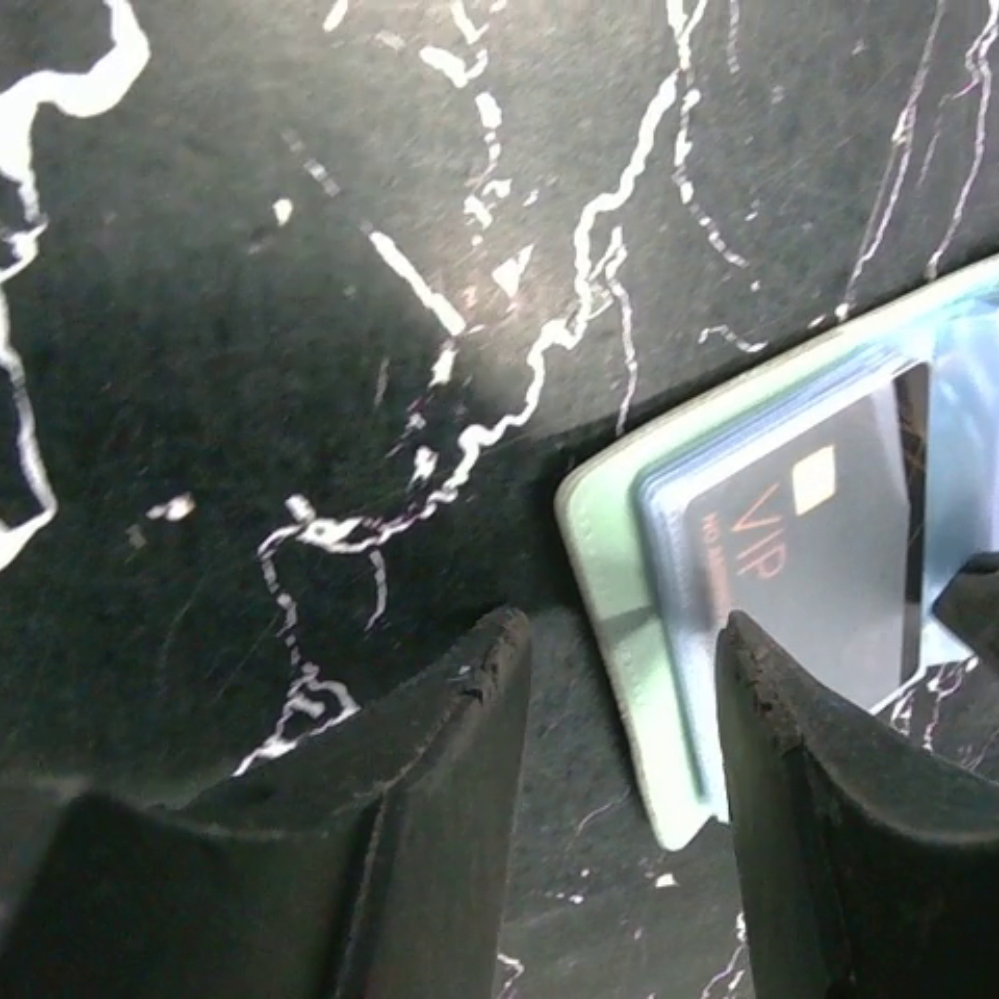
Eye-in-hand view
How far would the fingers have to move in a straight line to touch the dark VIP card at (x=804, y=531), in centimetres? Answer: 3.7 cm
